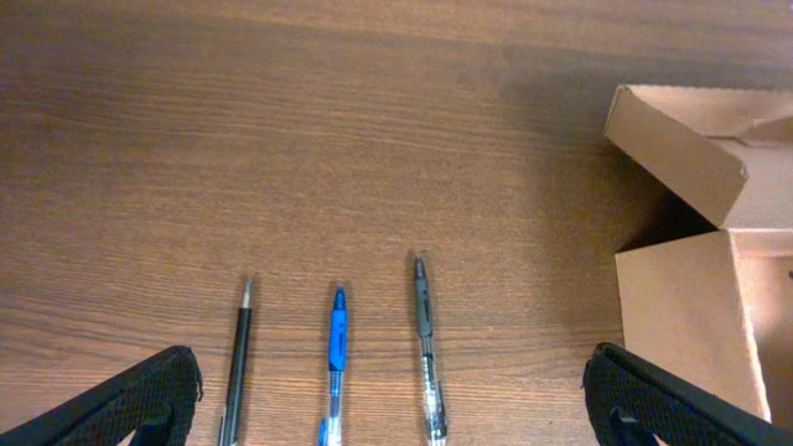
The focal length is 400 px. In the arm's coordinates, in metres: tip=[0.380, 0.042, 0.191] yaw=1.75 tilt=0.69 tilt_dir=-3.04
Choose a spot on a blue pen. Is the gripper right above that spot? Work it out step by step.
Blue pen: at (337, 341)
Going straight down, the gripper lands at: (378, 335)
Offset right in the picture ≈ -0.028 m
Offset up in the picture ≈ -0.004 m
Picture right, in the arm's axes = (cos(yaw), sin(yaw)) = (cos(1.75), sin(1.75)) = (-0.178, 0.984)
Picture up, in the arm's axes = (-sin(yaw), cos(yaw)) = (-0.984, -0.178)
Move = offset right × picture right + offset up × picture up = -0.028 × (-0.178, 0.984) + (-0.004) × (-0.984, -0.178) = (0.009, -0.027) m
Goal = tip + move = (0.380, 0.042) + (0.009, -0.027) = (0.389, 0.015) m
Length of the move = √(0.009² + (-0.027)²) = 0.028 m
Lined up (within 0.02 m)? 0.028 ≥ 0.02, so no
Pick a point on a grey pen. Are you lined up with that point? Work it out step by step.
Grey pen: at (436, 420)
Going straight down, the gripper lands at: (378, 335)
Offset right in the picture ≈ 0.041 m
Offset up in the picture ≈ -0.056 m
Picture right, in the arm's axes = (cos(yaw), sin(yaw)) = (cos(1.75), sin(1.75)) = (-0.178, 0.984)
Picture up, in the arm's axes = (-sin(yaw), cos(yaw)) = (-0.984, -0.178)
Move = offset right × picture right + offset up × picture up = 0.041 × (-0.178, 0.984) + (-0.056) × (-0.984, -0.178) = (0.048, 0.050) m
Goal = tip + move = (0.380, 0.042) + (0.048, 0.050) = (0.428, 0.092) m
Length of the move = √(0.048² + 0.050²) = 0.069 m
Lined up (within 0.02 m)? 0.069 ≥ 0.02, so no
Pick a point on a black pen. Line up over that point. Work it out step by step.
Black pen: at (229, 423)
Going straight down, the gripper lands at: (378, 335)
Offset right in the picture ≈ -0.098 m
Offset up in the picture ≈ -0.057 m
Picture right, in the arm's axes = (cos(yaw), sin(yaw)) = (cos(1.75), sin(1.75)) = (-0.178, 0.984)
Picture up, in the arm's axes = (-sin(yaw), cos(yaw)) = (-0.984, -0.178)
Move = offset right × picture right + offset up × picture up = -0.098 × (-0.178, 0.984) + (-0.057) × (-0.984, -0.178) = (0.074, -0.086) m
Goal = tip + move = (0.380, 0.042) + (0.074, -0.086) = (0.454, -0.044) m
Length of the move = √(0.074² + (-0.086)²) = 0.113 m
Lined up before the move (within 0.02 m)? 0.113 ≥ 0.02, so no
